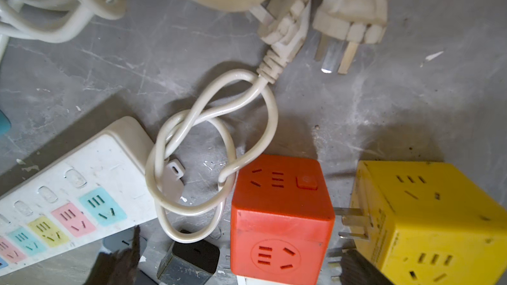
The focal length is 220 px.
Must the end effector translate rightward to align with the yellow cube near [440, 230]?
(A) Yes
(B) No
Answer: A
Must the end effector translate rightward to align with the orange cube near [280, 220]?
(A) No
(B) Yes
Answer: B
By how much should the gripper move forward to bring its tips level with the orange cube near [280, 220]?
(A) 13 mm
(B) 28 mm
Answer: B
